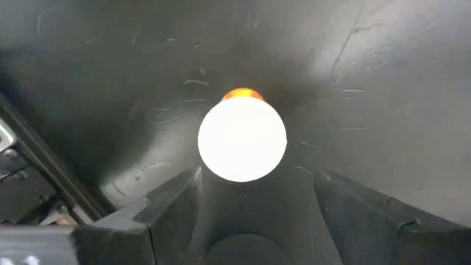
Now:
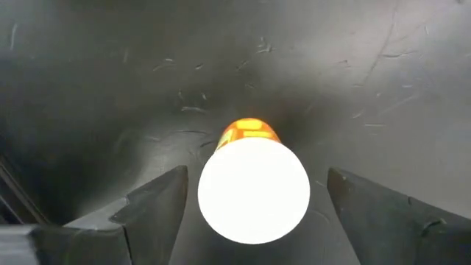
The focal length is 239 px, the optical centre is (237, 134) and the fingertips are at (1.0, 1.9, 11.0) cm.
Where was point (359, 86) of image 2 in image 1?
[336, 56]
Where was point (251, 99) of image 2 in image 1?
[244, 71]
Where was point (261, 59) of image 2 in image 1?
[251, 35]
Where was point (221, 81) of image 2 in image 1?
[217, 56]
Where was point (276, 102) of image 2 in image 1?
[265, 73]
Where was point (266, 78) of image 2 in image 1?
[256, 52]
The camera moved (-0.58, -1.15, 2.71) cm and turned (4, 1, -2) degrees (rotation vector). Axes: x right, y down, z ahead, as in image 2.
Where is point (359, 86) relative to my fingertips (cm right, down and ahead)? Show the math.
In image 1: (336, 56)
Lens distortion: small
With the camera's turn undone = (336, 56) rotated by (-4, -1, 2) degrees = (332, 78)
Shift in x = 332 − 359 = -27 px
Pixels from centre = 332 − 237 = 95 px
Depth = (focal length × move right − pixels from centre × move ahead) ÷ shift = (239 × (-0.58) − 95 × 2.71) ÷ (-27) = (-138.62 − 257.45) ÷ (-27) = -396.07 ÷ (-27) = 14.7 cm
Right of the camera = (x − centre x) × depth ÷ focal length = (359 − 237) × 14.7 ÷ 239 = 7.5 cm
Down from the camera = (y − centre y) × depth ÷ focal length = (86 − 134) × 14.7 ÷ 239 = -3.0 cm
Offset = (right, down, depth) − fingertips = (7.5, -3.0, 14.7) − (1.0, 1.9, 11.0) = (6.5, -4.9, 3.7) cm
If I closed now, would that point be between the fingertips? no
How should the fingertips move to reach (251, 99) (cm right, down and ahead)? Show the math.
In image 1: (244, 71)
Lens distortion: small
With the camera's turn undone = (244, 71) rotated by (-4, -1, 2) degrees = (242, 89)
Shift in y = 89 − 99 = -10 px
Pixels from centre = 89 − 134 = -45 px
Depth = (focal length × move down − pixels from centre × move ahead) ÷ shift = (239 × (-1.15) − (-45) × 2.71) ÷ (-10) = (-274.85 − (-121.95)) ÷ (-10) = -152.9 ÷ (-10) = 15.3 cm
Right of the camera = (x − centre x) × depth ÷ focal length = (251 − 237) × 15.3 ÷ 239 = 0.9 cm
Down from the camera = (y − centre y) × depth ÷ focal length = (99 − 134) × 15.3 ÷ 239 = -2.2 cm
Offset = (right, down, depth) − fingertips = (0.9, -2.2, 15.3) − (1.0, 1.9, 11.0) = (-0.1, -4.1, 4.3) cm
If I closed now, would that point be between the fingertips? no
